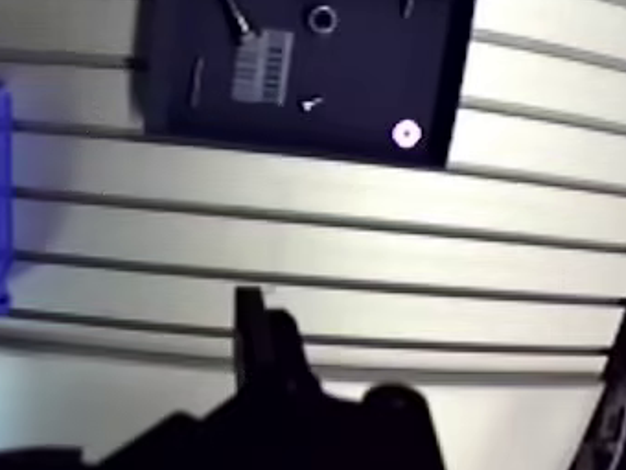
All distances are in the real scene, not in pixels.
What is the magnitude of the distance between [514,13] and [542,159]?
0.115 meters

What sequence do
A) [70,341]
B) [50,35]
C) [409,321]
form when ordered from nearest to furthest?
[50,35], [70,341], [409,321]

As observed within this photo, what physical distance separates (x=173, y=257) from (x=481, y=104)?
0.256 m

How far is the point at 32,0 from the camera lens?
0.430 metres

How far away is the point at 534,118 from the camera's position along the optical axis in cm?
52.2

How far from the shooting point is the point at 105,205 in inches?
19.48

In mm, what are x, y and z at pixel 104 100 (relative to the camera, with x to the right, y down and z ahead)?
(-142, -93, 465)

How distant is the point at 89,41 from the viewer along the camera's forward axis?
17.60 inches

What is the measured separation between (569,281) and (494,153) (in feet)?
0.464

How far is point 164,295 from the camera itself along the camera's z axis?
0.525 meters

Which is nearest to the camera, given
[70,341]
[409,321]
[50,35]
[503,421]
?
[50,35]

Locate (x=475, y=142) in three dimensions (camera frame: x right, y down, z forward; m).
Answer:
(0.124, -0.068, 0.519)

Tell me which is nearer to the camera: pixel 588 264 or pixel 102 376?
pixel 102 376

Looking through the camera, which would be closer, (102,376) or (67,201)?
(67,201)

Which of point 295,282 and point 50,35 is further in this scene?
point 295,282

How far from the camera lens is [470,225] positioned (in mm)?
544

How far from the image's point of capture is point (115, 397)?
0.538 m

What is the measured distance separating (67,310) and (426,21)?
0.342m

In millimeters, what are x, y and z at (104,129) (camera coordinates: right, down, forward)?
(-146, -74, 478)

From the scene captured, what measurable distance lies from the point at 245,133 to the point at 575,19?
0.267m

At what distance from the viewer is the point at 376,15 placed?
467 mm

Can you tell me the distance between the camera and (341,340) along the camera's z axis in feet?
1.843

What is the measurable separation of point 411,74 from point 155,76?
0.178 meters
